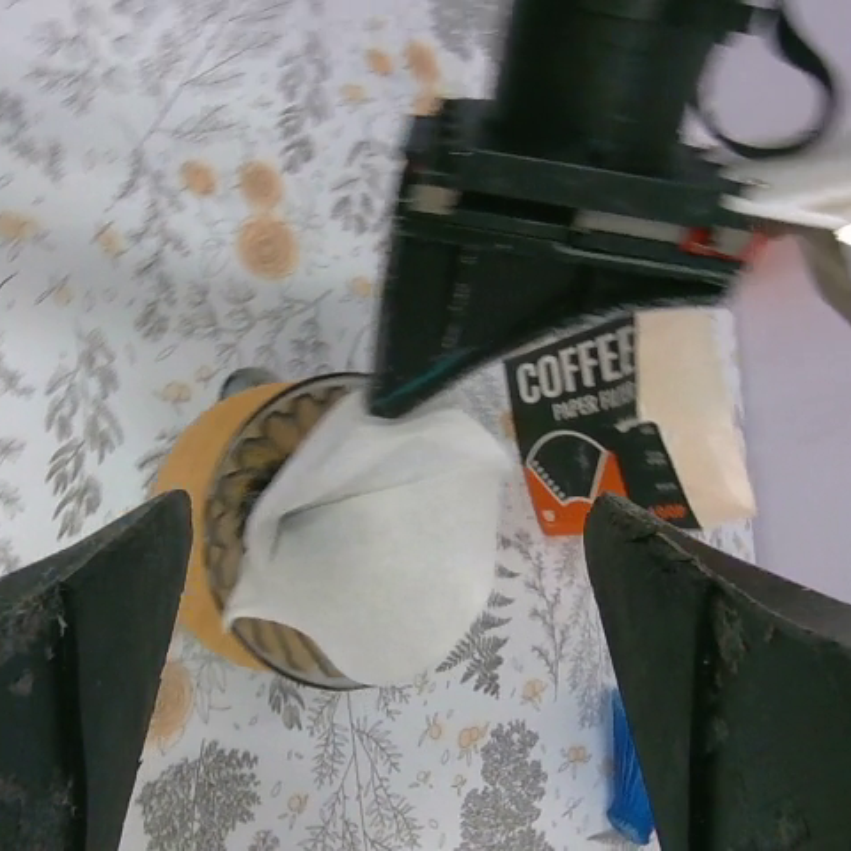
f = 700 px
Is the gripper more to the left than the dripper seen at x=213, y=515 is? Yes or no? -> no
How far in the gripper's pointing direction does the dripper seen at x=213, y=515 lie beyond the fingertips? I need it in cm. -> around 5 centimeters
